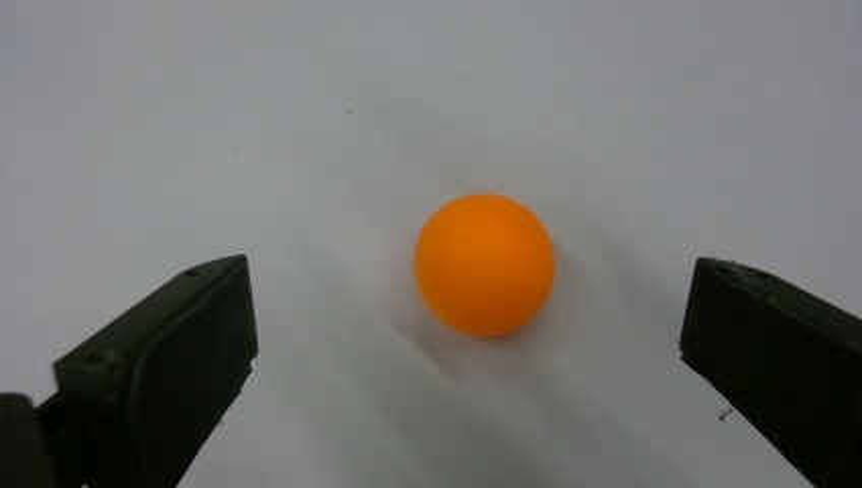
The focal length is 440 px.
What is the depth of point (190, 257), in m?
0.145
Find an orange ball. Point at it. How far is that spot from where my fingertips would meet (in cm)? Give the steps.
Where the fingertips would meet: at (465, 269), depth ≈ 11.2 cm
Orange ball: at (482, 259), depth ≈ 10.8 cm
Ahead = object depth - fingertip depth = 10.8 - 11.2 = -0.4 cm
Right of the fingertips ≈ 0.4 cm
Down from the fingertips ≈ -0.3 cm
Straight-line distance = √(ahead² + right² + down²) = √((-0.4)² + 0.4² + (-0.3)²) = 0.6 cm
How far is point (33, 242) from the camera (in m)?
0.146
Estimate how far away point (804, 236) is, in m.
0.150
